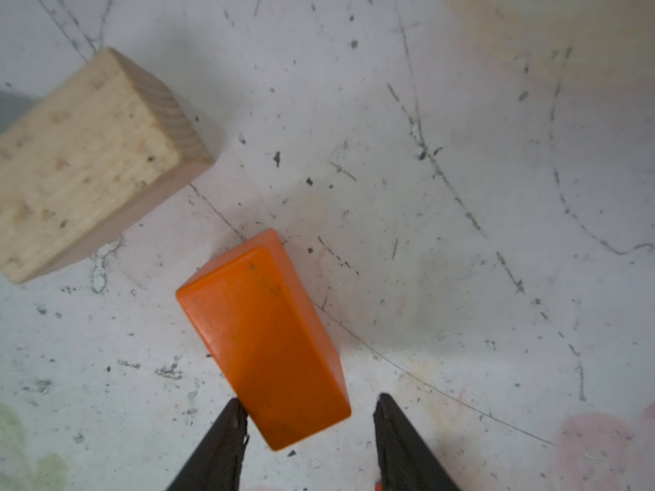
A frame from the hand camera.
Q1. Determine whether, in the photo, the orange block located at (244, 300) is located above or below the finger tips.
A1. Above.

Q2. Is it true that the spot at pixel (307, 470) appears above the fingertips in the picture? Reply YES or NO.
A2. NO.

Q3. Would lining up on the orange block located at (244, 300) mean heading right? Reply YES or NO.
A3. NO.

